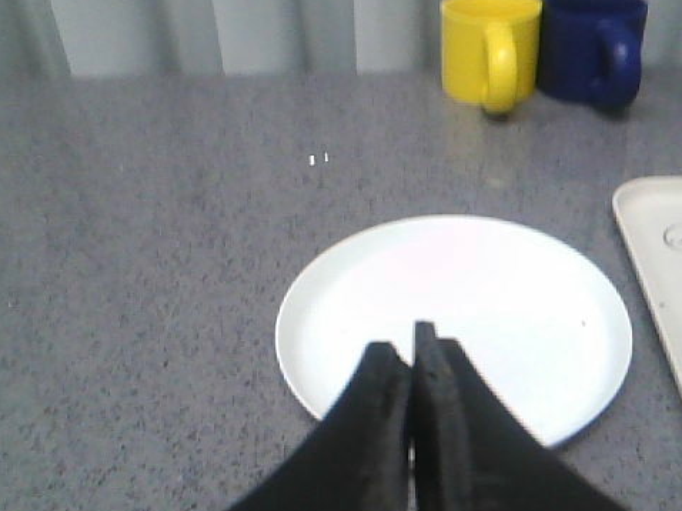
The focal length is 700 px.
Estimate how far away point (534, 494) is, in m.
0.07
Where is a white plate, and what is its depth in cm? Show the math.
Position in the image: (537, 316)
Opposite edges: (283, 302), (631, 345)
Size in pixels = sqrt((631 - 283)**2 + (345 - 302)**2) = 351 px
Real size ~ 18.7 cm
Distance from the camera = focal length * real size / size in pixels = 700 * 18.7 / 351 = 37.3 cm
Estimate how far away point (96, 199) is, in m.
0.52
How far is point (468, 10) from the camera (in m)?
0.65
